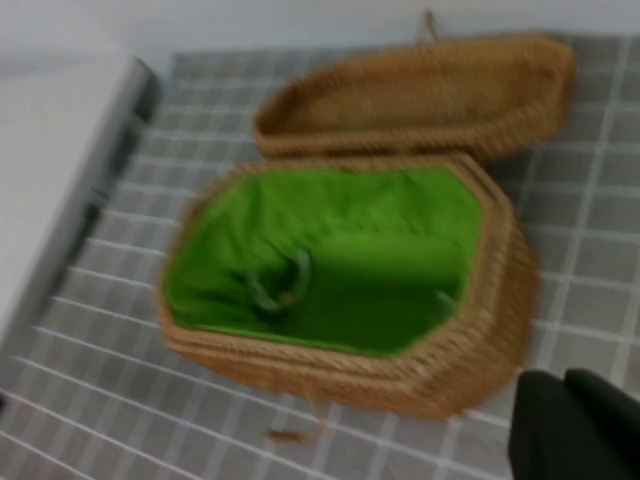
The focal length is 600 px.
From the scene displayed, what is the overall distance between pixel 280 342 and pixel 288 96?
276 millimetres

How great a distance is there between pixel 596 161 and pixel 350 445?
293 mm

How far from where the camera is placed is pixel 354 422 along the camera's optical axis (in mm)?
476

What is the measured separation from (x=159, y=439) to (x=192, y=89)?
1.325ft

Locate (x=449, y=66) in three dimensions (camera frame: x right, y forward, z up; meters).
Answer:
(0.116, 0.537, 0.164)

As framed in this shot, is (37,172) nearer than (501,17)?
No

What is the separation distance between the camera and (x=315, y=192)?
1.646ft

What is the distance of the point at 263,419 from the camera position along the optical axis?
0.518 meters

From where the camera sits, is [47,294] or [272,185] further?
[47,294]

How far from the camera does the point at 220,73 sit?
0.718m

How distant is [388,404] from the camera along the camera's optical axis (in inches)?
16.74

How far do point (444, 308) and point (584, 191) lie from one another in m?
0.140

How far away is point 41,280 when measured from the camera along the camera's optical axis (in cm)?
70.7

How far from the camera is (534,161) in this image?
50.2 centimetres

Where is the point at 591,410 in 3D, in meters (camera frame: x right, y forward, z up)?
(0.044, 0.099, -0.026)

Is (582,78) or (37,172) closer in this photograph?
(582,78)

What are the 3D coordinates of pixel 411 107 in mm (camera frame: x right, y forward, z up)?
(84, 543, 130)

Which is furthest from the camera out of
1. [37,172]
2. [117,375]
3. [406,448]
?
[37,172]

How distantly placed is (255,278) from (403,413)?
182 mm

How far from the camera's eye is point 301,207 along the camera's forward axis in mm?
518

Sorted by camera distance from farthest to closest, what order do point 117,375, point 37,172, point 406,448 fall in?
point 37,172 > point 117,375 > point 406,448

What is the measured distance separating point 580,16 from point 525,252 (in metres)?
0.245

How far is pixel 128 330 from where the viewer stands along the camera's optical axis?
0.623m
